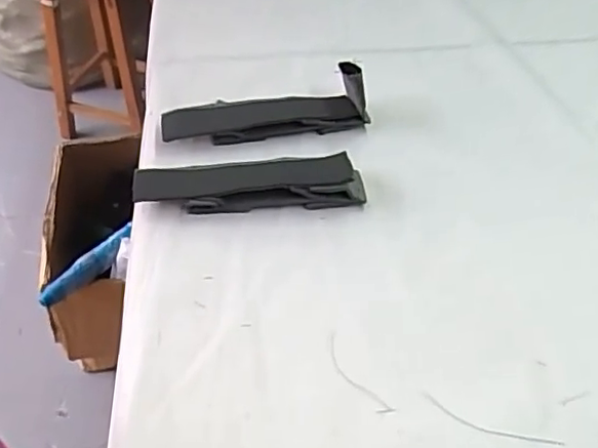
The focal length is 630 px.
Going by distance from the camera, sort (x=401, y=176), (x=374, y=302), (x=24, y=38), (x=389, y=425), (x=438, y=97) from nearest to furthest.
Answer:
(x=389, y=425) < (x=374, y=302) < (x=401, y=176) < (x=438, y=97) < (x=24, y=38)

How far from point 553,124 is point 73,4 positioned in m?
1.46

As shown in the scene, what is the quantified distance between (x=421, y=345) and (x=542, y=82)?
1.196 feet

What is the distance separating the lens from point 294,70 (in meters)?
0.69

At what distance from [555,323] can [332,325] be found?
0.16m

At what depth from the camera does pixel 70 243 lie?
4.162 ft

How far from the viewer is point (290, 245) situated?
1.685 ft

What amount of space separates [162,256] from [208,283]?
47 millimetres

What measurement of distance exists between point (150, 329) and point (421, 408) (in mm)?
192

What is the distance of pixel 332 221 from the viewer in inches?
21.07

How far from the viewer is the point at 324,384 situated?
0.43 m

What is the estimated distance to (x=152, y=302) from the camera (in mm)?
465

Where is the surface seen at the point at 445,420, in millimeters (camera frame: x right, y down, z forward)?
(92, 124, 417)

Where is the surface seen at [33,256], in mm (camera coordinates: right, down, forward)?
(-617, 76, 1427)

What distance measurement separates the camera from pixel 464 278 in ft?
1.62

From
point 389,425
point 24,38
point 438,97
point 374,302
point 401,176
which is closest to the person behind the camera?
point 389,425

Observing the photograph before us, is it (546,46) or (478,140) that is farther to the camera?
(546,46)

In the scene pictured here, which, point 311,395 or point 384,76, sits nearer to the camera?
point 311,395

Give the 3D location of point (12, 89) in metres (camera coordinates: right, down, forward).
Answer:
(-0.883, -0.413, 1.864)

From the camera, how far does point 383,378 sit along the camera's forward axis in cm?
43.5

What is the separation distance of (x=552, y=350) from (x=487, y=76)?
0.34 m

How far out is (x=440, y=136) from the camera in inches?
24.43

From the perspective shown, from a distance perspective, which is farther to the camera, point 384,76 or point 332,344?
point 384,76
